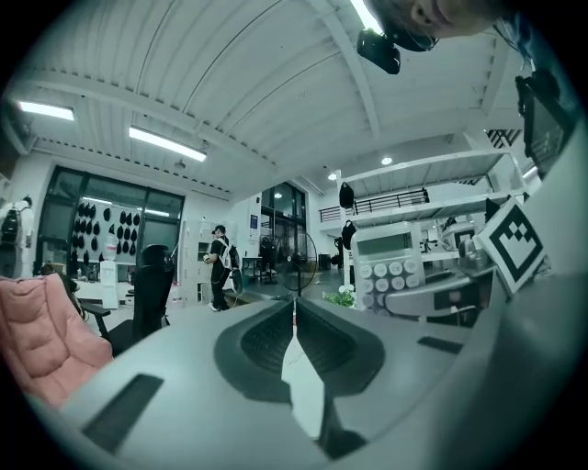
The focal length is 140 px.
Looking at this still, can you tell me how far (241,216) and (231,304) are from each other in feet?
8.584

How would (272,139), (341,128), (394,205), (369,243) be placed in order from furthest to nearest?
(394,205) > (272,139) > (341,128) > (369,243)

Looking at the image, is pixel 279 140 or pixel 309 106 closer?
pixel 309 106

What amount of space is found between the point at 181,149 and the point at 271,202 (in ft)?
14.389

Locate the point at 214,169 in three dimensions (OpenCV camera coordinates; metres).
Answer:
(-1.732, -1.396, 2.625)

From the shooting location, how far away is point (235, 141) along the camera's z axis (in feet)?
6.232

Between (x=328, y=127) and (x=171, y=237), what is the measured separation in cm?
397.1

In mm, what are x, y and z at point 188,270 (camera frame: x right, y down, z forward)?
(-2197, 781, 2439)

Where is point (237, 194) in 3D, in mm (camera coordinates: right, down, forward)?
(-1586, -1099, 3656)

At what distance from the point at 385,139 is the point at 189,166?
3.680 metres

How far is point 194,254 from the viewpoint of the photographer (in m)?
2.579

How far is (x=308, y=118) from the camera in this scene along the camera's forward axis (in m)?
1.604

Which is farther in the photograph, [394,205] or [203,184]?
[394,205]

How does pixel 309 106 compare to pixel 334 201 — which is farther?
pixel 334 201

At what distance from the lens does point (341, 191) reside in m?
1.302

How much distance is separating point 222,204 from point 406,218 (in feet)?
13.591

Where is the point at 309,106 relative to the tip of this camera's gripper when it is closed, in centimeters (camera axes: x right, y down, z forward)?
(18.8, -168.5, 130.2)

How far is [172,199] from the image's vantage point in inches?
109.34

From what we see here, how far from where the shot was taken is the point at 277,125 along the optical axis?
5.596 feet

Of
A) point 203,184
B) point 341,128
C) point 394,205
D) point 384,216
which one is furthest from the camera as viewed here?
point 394,205

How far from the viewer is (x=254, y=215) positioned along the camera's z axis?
455.5cm

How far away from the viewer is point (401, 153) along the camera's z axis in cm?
455.6

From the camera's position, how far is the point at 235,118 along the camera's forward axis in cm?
151.0

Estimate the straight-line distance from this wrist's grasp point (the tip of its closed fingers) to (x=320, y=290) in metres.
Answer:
3.022

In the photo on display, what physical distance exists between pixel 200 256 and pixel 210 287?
2.385 feet

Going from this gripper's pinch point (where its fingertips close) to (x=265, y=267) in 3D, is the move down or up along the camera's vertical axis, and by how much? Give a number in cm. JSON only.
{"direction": "down", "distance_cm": 108.6}

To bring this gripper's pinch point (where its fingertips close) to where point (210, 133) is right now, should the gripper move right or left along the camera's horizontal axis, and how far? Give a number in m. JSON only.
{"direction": "left", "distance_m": 1.198}
